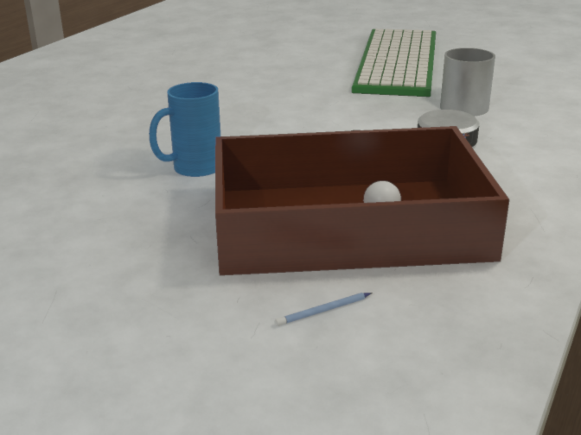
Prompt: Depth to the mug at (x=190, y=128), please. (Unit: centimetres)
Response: 99.2 cm.

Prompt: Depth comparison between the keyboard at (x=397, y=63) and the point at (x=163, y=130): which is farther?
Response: The keyboard at (x=397, y=63).

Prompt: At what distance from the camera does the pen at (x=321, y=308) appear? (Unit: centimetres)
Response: 75.1 cm.

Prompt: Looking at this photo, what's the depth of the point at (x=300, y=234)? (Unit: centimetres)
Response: 79.7 cm.

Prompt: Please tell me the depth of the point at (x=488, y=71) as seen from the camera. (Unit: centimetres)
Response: 117.6 cm.

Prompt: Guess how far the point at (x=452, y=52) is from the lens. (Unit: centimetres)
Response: 122.0 cm.

